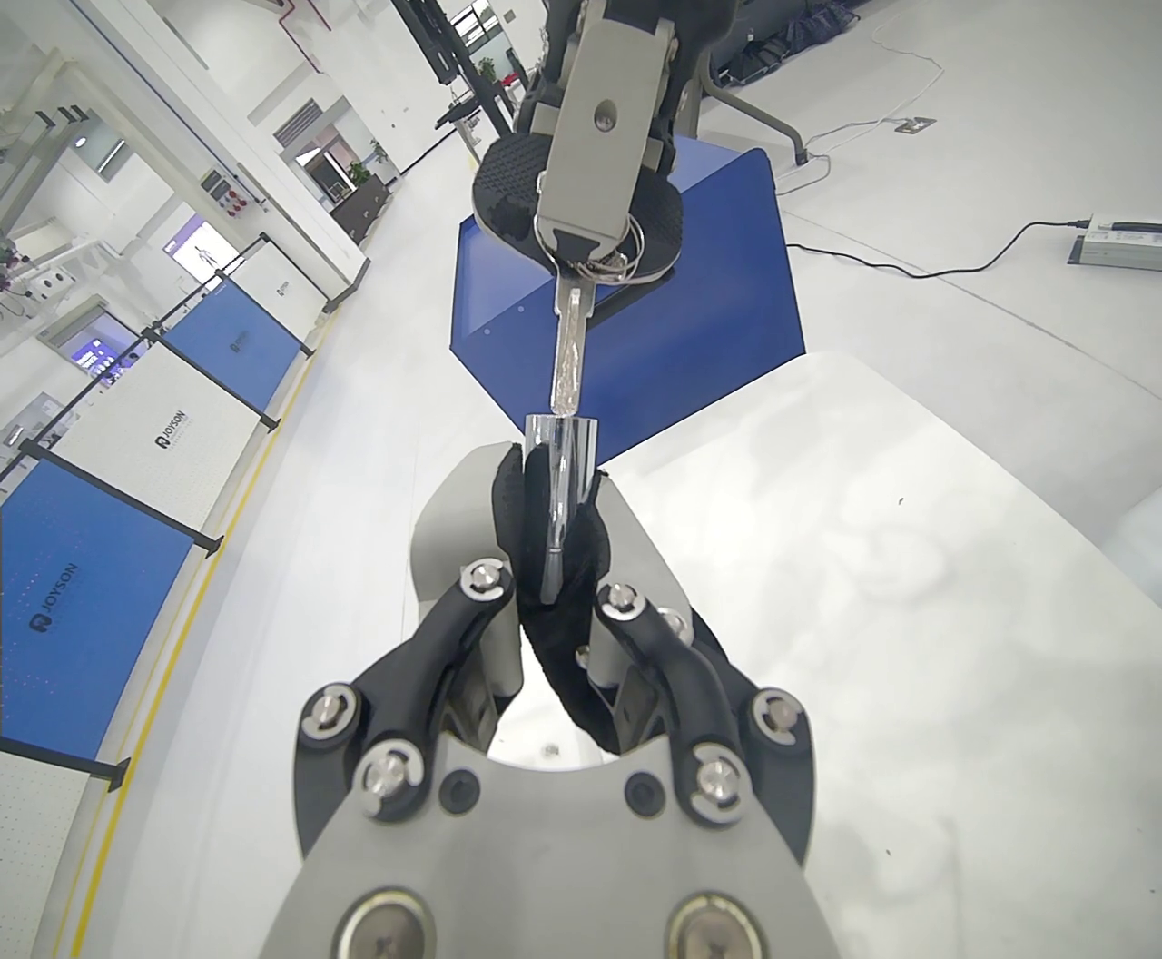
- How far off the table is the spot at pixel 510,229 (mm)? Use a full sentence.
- Measured up from the table, the spot at pixel 510,229 is at 369 mm.
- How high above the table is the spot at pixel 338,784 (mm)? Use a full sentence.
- Relative to the table, the height of the spot at pixel 338,784 is 349 mm.
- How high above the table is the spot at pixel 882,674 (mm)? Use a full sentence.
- The spot at pixel 882,674 is 0 mm above the table.
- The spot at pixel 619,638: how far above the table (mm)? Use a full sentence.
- Relative to the table, the height of the spot at pixel 619,638 is 321 mm.
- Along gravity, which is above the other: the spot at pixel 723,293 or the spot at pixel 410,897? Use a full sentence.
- The one that's higher is the spot at pixel 410,897.
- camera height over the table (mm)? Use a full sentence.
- The camera is 398 mm above the table.
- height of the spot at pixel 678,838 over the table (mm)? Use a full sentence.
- The spot at pixel 678,838 is 329 mm above the table.
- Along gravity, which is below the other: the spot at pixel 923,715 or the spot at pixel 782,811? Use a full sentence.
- The one that's lower is the spot at pixel 923,715.
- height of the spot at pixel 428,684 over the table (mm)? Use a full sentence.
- Relative to the table, the height of the spot at pixel 428,684 is 344 mm.
